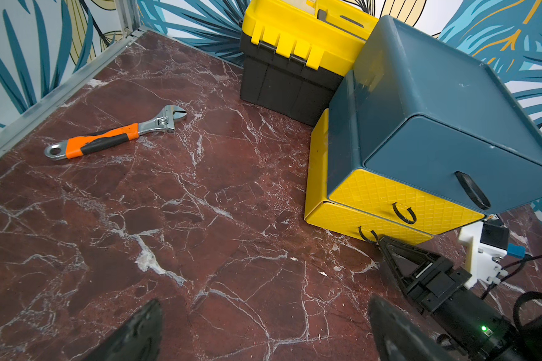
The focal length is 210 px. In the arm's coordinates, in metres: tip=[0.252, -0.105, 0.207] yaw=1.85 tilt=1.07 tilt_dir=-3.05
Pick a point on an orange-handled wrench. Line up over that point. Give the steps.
Orange-handled wrench: pixel (77, 146)
Where the gripper would land: (211, 321)
Gap right in the image ≈ -0.214 m
Gap up in the image ≈ 0.197 m
Image right, in the arm's axes = (cos(yaw), sin(yaw)) = (cos(1.85), sin(1.85)) = (-0.276, 0.961)
Image up, in the arm's axes = (-sin(yaw), cos(yaw)) = (-0.961, -0.276)
Move = gap right * image right + gap up * image up = -0.214 * (-0.276, 0.961) + 0.197 * (-0.961, -0.276) = (-0.130, -0.260) m
New position = tip + move = (0.252, -0.105) + (-0.130, -0.260) = (0.122, -0.365) m
Length of the move = sqrt((-0.130)^2 + (-0.260)^2) = 0.291 m
Lined up already (within 0.02 m)? 0.291 >= 0.02, so no
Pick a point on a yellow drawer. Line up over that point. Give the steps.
Yellow drawer: pixel (369, 192)
Where the gripper would land: (211, 321)
Gap right in the image ≈ 0.165 m
Gap up in the image ≈ 0.130 m
Image right, in the arm's axes = (cos(yaw), sin(yaw)) = (cos(1.85), sin(1.85)) = (-0.276, 0.961)
Image up, in the arm's axes = (-sin(yaw), cos(yaw)) = (-0.961, -0.276)
Move = gap right * image right + gap up * image up = 0.165 * (-0.276, 0.961) + 0.130 * (-0.961, -0.276) = (-0.170, 0.123) m
New position = tip + move = (0.252, -0.105) + (-0.170, 0.123) = (0.082, 0.018) m
Length of the move = sqrt((-0.170)^2 + 0.123^2) = 0.210 m
Lined up already (within 0.02 m)? 0.210 >= 0.02, so no
